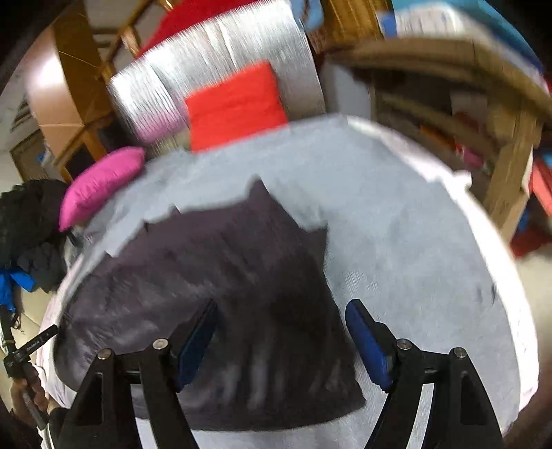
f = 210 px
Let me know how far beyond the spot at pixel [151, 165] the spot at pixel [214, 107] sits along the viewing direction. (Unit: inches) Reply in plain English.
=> by 4.1 inches
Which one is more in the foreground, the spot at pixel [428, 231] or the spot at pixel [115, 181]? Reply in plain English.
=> The spot at pixel [428, 231] is closest.
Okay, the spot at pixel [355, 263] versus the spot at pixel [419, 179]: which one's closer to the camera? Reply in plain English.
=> Should be the spot at pixel [355, 263].
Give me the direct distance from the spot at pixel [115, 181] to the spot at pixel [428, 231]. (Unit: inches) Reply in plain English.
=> Roughly 32.2 inches in a straight line.
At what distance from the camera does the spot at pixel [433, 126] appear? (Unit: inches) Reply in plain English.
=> The camera is 20.2 inches from the spot at pixel [433, 126].
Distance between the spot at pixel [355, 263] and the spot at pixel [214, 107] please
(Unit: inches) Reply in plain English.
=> My estimate is 33.1 inches.
